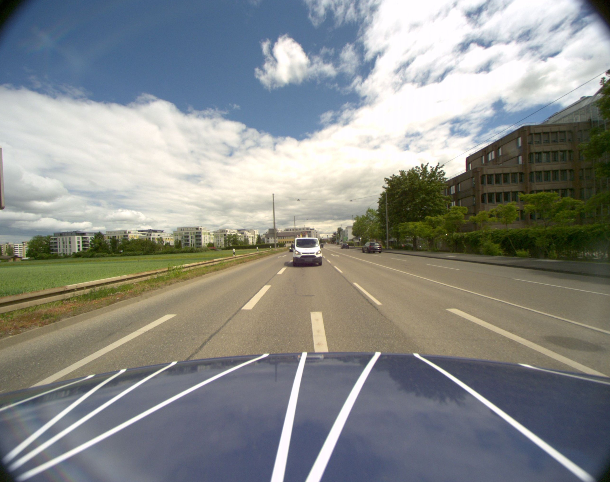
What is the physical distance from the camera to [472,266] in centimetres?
1380

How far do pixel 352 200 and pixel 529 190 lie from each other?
2763 cm

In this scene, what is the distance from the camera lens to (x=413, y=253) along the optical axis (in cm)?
2472

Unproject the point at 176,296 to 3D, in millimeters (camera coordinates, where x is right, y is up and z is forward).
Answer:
(-4279, -1853, 7185)

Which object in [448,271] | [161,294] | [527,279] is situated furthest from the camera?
[448,271]

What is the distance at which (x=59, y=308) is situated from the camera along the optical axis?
5.05 meters

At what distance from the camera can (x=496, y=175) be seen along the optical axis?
115 feet

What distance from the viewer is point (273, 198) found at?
1492 inches

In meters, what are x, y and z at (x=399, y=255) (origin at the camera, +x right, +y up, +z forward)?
(10.95, -1.68, 25.24)

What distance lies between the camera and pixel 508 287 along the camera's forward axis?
24.6ft

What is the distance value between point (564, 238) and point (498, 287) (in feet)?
34.5

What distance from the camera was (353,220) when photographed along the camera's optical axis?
6964 cm

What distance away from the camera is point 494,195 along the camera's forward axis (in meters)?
35.1

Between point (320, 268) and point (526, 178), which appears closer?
point (320, 268)

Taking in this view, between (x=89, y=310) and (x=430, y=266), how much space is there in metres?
16.1

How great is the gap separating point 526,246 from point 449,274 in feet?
39.2

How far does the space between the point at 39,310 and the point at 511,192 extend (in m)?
49.9

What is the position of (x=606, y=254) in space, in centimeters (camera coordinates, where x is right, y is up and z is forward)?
(1756, -80, 1264)

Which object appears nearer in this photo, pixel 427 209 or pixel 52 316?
pixel 52 316

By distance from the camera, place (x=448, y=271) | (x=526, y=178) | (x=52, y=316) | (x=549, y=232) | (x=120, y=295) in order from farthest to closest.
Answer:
(x=526, y=178) > (x=549, y=232) > (x=448, y=271) > (x=120, y=295) > (x=52, y=316)

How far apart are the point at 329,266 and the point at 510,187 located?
1499 inches

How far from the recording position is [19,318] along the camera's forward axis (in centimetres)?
427

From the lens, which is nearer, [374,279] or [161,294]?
[161,294]
